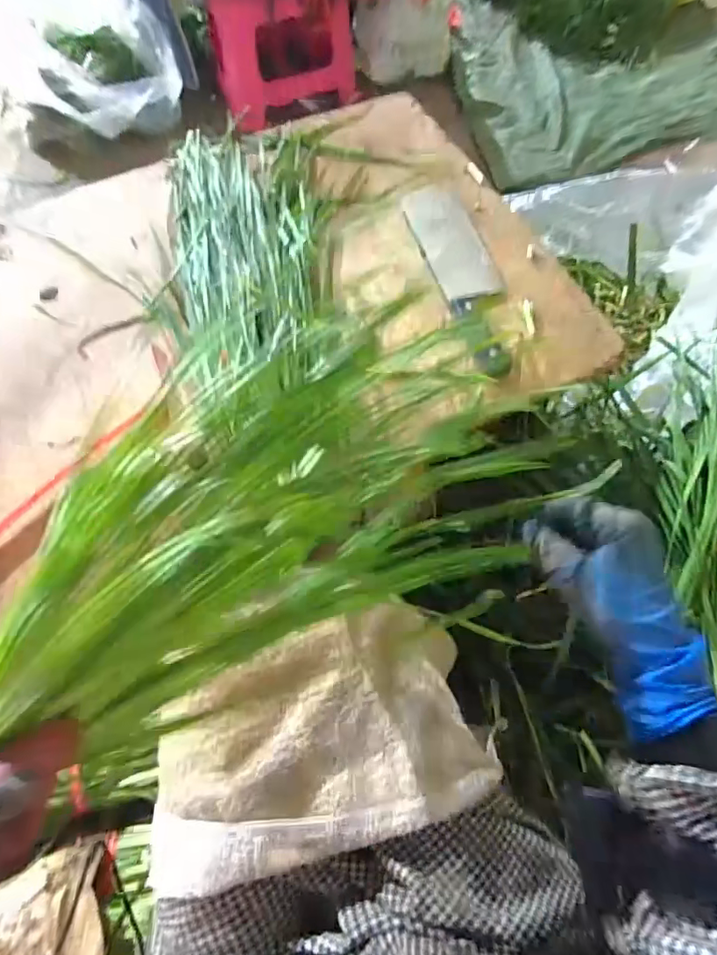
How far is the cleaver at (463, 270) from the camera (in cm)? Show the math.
Endpoints: (420, 188), (510, 366)
Real span: about 22.1 cm
Apparent span = sqrt((510 - 420)^2 + (366 - 188)^2) = 199 px
Focal length: about 510 px
Depth = focal length * real span / apparent span = 510 * 22.1 / 199 = 56.6 cm
